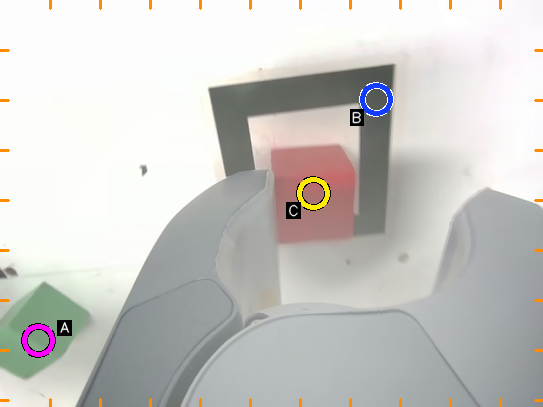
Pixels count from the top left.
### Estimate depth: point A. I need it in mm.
212mm

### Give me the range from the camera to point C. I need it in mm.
158mm

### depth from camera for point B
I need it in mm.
178mm

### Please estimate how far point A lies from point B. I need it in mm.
255mm

